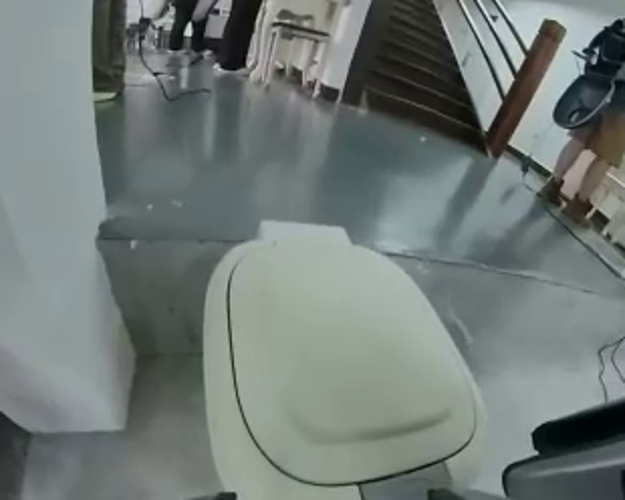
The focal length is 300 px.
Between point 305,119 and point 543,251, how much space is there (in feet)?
3.74

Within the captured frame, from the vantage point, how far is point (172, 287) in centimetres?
50.8

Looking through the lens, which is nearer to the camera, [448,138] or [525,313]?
[525,313]

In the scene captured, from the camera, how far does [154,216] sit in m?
0.51

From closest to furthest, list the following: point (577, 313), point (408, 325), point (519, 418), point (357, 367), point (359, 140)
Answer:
point (357, 367)
point (408, 325)
point (519, 418)
point (577, 313)
point (359, 140)

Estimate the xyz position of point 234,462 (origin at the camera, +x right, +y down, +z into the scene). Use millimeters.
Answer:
(-46, 114, 136)

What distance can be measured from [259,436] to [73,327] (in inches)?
14.03

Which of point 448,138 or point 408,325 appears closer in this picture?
point 408,325

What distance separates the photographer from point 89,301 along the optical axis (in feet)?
1.32

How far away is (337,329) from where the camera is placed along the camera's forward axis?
225mm

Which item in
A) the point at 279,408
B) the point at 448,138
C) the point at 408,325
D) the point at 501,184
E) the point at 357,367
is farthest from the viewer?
the point at 448,138

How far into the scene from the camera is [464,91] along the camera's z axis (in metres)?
2.94

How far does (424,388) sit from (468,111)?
11.071 ft

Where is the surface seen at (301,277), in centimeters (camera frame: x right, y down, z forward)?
(-1.0, 2.3, 26.9)

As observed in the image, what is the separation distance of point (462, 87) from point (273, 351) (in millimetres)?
3643

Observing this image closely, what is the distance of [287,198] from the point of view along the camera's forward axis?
0.68 meters

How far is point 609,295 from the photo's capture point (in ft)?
2.91

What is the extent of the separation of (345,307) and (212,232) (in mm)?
329

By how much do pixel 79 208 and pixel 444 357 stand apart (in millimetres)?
479

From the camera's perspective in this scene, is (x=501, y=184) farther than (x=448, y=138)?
No

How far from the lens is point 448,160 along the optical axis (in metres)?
1.64

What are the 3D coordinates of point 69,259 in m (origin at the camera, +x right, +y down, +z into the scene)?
(-0.313, -0.008, 0.347)

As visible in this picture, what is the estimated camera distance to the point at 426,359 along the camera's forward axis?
220 millimetres
